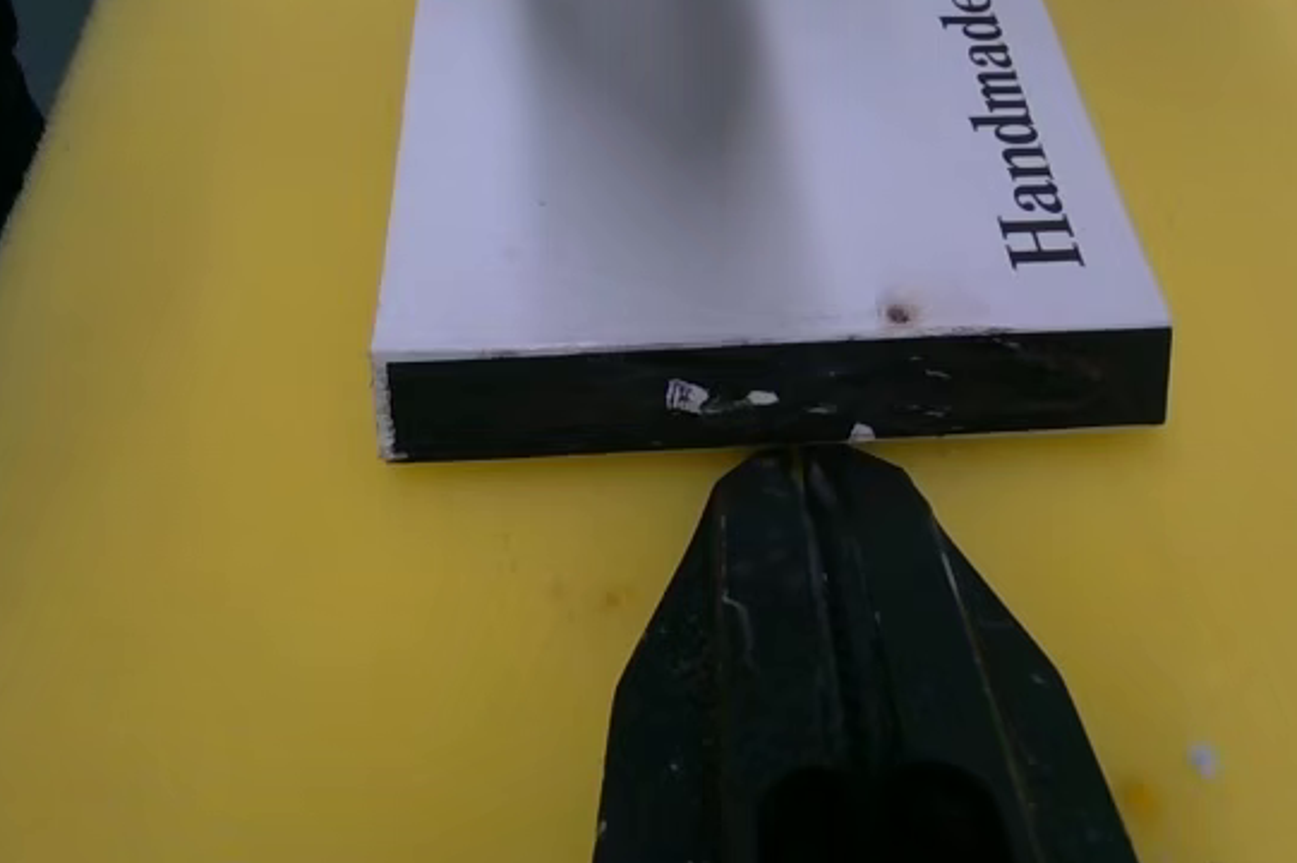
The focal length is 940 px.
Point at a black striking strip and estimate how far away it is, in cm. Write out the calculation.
Position in the image: (986, 394)
Edges: (380, 413), (1168, 375)
Apparent size = sqrt((1168 - 380)**2 + (413 - 375)**2) = 789 px
Real size ~ 8.3 cm
Distance = focal length * real size / apparent size = 940 * 8.3 / 789 = 9.9 cm
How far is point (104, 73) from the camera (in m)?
0.120
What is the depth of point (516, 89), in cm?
11.1
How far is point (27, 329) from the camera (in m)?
0.101
